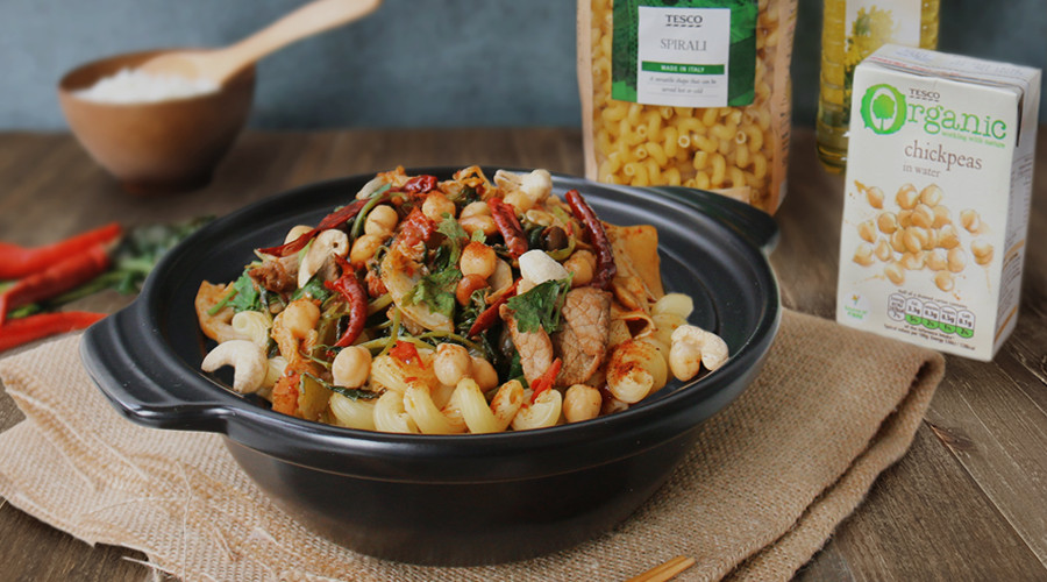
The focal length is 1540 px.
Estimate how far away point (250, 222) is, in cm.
67.6
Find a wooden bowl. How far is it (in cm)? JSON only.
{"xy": [156, 128], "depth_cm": 90.3}
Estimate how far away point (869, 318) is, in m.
0.721
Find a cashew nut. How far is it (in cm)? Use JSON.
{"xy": [241, 363], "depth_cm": 57.3}
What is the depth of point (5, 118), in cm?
108.3
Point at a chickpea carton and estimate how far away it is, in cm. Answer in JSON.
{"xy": [937, 199], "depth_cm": 67.7}
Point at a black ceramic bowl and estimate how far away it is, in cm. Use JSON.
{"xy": [448, 470], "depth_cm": 50.5}
